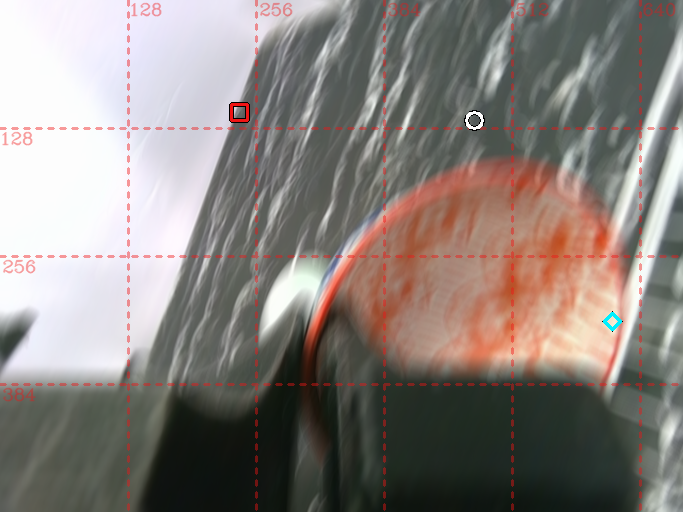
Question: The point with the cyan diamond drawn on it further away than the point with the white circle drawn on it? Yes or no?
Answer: No.

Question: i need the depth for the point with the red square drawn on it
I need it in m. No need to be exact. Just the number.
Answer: 0.82

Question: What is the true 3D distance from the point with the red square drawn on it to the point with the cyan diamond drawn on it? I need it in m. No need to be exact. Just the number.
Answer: 0.79

